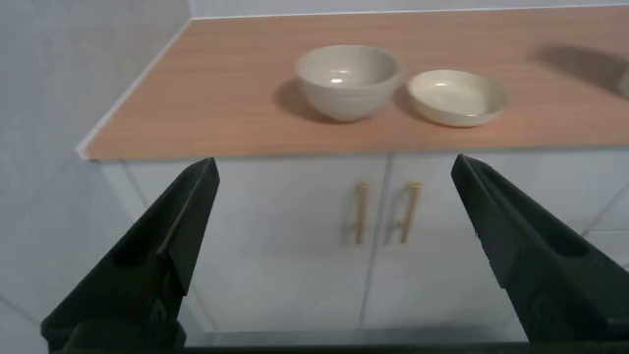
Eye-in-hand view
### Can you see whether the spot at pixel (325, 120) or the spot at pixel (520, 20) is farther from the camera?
The spot at pixel (520, 20)

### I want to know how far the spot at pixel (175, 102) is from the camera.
48.4 cm

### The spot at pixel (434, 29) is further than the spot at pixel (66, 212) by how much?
34.8 cm

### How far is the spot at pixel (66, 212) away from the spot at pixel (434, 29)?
79.1 cm

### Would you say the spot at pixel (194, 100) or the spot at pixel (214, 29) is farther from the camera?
The spot at pixel (214, 29)

